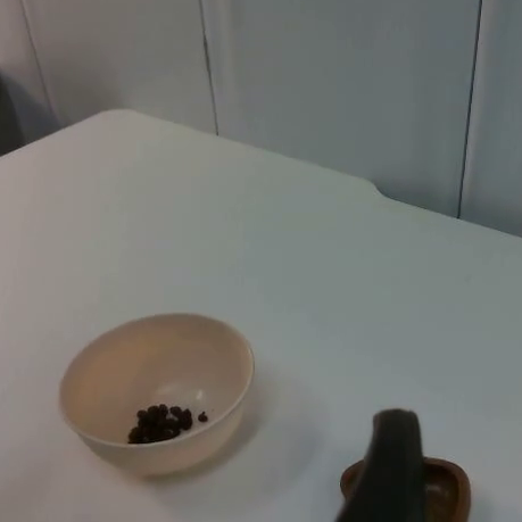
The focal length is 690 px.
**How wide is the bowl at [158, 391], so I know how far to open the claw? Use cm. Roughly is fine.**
14

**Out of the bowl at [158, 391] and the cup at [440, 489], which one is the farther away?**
bowl

